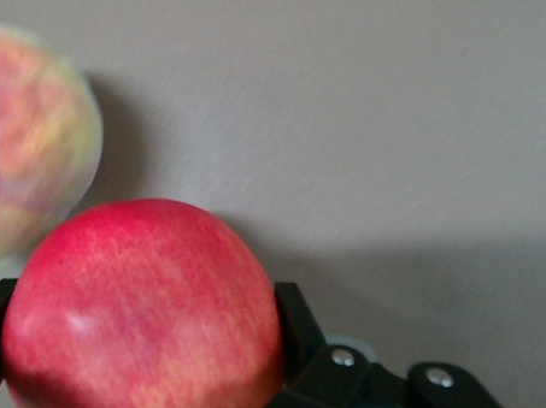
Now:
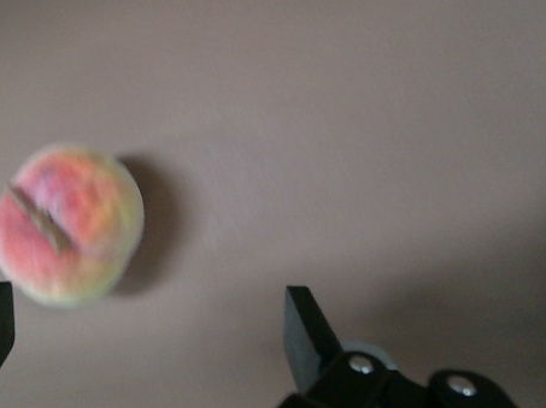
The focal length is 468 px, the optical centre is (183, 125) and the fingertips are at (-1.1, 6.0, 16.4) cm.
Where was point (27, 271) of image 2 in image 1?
out of view
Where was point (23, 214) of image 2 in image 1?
out of view
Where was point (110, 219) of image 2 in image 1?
[54, 145]
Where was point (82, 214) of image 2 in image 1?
[11, 129]
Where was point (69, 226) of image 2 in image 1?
out of view
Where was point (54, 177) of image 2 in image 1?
out of view
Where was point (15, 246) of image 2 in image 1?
out of view
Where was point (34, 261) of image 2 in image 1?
out of view
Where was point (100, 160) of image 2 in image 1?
[53, 57]
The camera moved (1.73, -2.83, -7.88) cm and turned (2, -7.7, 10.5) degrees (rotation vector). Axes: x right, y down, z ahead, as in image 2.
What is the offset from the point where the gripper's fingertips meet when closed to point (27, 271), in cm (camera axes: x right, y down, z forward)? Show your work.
In image 1: out of view, so can't triangulate
Depth ≈ 21.8 cm
Right of the camera = (x − centre x) × depth / focal length = (27 − 183) × 21.8 / 468 = -7.3 cm
Down from the camera = (y − centre y) × depth / focal length = (271 − 125) × 21.8 / 468 = 6.8 cm
Offset = (right, down, depth) − fingertips = (-7.3, 6.8, 21.8) − (-1.1, 6.0, 16.4) = (-6.2, 0.8, 5.4) cm
Would the fingertips close on that exact spot? no
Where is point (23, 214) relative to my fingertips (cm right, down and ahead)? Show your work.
In image 1: out of view, so can't triangulate
Depth ≈ 22.6 cm
Right of the camera = (x − centre x) × depth / focal length = (23 − 183) × 22.6 / 468 = -7.7 cm
Down from the camera = (y − centre y) × depth / focal length = (214 − 125) × 22.6 / 468 = 4.3 cm
Offset = (right, down, depth) − fingertips = (-7.7, 4.3, 22.6) − (-1.1, 6.0, 16.4) = (-6.6, -1.7, 6.2) cm
Would the fingertips close on that exact spot? no
